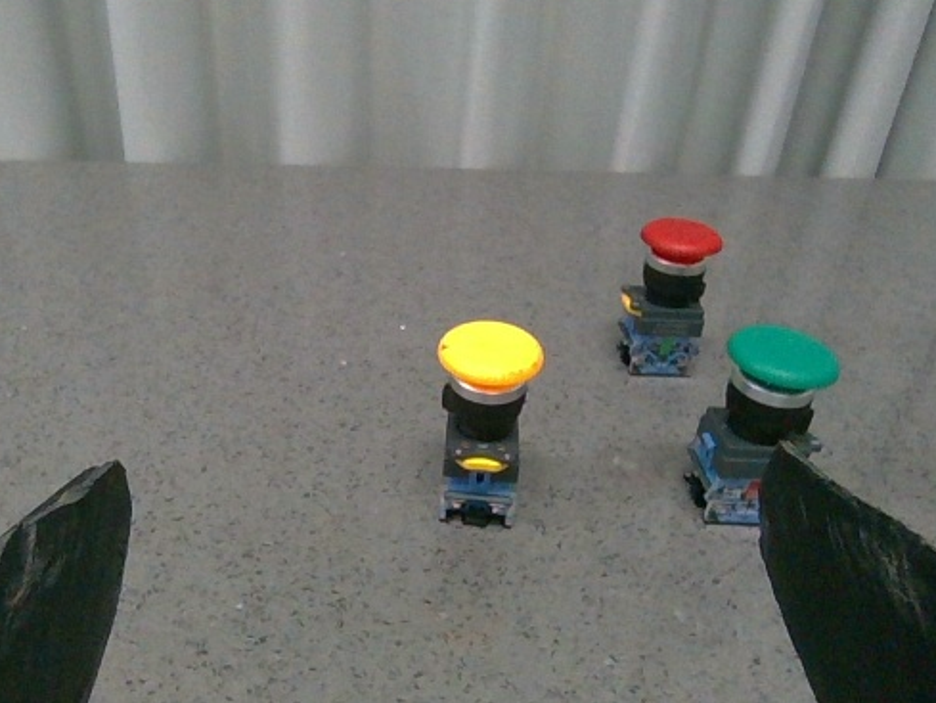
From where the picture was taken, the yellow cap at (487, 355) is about 28.1 centimeters away.
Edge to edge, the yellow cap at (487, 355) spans 3.8 centimeters.
